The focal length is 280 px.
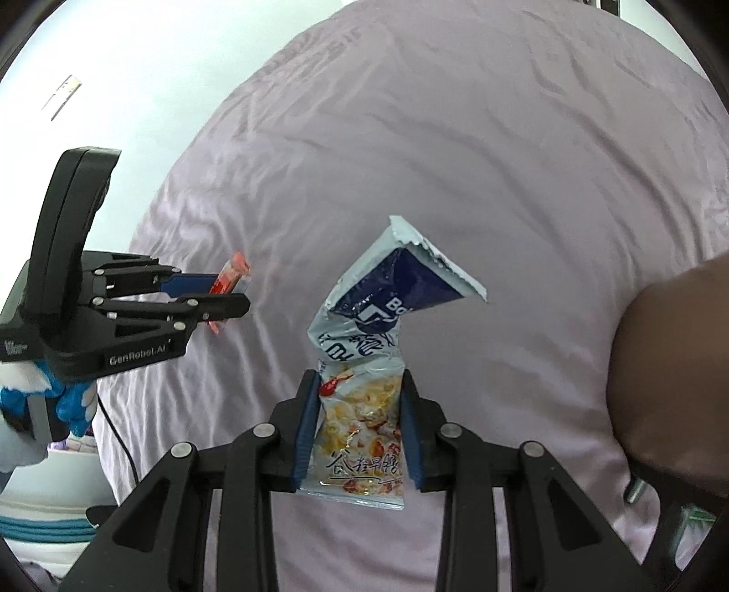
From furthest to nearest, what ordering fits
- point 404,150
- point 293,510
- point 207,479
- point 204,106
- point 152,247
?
point 204,106, point 152,247, point 404,150, point 293,510, point 207,479

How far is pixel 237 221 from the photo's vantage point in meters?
0.256

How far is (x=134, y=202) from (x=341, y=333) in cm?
123.4

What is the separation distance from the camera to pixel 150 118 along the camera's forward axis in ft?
2.273

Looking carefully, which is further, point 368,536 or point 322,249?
point 322,249

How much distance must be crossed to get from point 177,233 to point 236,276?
174 mm

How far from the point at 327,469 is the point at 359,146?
0.246 m

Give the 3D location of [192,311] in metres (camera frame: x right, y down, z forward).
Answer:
(-0.101, 0.004, 0.152)

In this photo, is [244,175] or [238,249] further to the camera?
[244,175]

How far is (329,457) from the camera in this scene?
0.315 ft

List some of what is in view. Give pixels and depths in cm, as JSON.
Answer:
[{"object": "pale blue packet", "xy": [365, 401], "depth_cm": 10.1}]

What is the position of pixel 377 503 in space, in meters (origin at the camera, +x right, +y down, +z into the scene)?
(0.008, 0.078, 0.090)

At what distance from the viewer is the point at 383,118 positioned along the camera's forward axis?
0.751ft

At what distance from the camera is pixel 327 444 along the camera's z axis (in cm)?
9.8

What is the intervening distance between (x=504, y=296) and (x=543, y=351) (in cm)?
4.1

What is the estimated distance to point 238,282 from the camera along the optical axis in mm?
214

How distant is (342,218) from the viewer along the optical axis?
8.19 inches

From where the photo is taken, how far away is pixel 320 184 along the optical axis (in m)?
0.228
